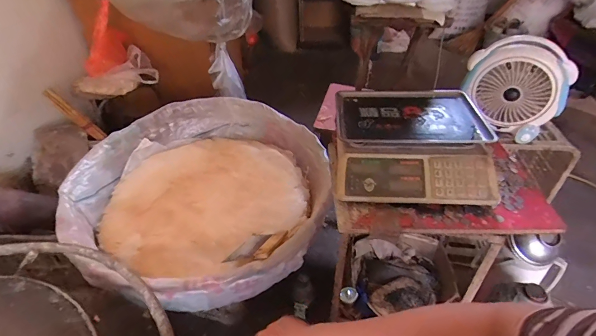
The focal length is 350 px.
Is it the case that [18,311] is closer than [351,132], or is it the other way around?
[18,311]

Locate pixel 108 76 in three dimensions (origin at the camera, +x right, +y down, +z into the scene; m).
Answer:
(-0.800, -0.385, 1.466)

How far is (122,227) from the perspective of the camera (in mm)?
982

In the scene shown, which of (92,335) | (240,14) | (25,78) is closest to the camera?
(92,335)

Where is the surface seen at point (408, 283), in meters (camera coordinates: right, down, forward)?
(0.345, 0.357, 1.080)

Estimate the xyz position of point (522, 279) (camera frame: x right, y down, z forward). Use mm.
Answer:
(599, 298, 928)

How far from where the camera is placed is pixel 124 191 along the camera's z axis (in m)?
1.093

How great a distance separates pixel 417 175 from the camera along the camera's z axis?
2.405 ft

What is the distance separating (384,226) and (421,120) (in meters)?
0.286

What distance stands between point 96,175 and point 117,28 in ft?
2.593

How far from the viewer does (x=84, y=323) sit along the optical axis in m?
0.559

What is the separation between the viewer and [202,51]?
5.320 feet

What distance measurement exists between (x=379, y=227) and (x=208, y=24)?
130.1 centimetres

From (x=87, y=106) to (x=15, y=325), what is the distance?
113.2 centimetres

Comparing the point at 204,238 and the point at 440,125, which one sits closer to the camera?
the point at 440,125

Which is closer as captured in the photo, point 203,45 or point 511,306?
point 511,306

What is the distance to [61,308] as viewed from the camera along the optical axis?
0.583 m

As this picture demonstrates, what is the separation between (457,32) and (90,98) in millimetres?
2430

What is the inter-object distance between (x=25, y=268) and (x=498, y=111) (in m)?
1.556

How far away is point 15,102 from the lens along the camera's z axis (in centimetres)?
128.8

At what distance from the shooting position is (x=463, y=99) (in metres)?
0.876

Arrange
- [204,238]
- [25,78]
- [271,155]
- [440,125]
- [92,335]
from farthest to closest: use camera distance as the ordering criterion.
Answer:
[25,78], [271,155], [204,238], [440,125], [92,335]

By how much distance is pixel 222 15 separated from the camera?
1.576m
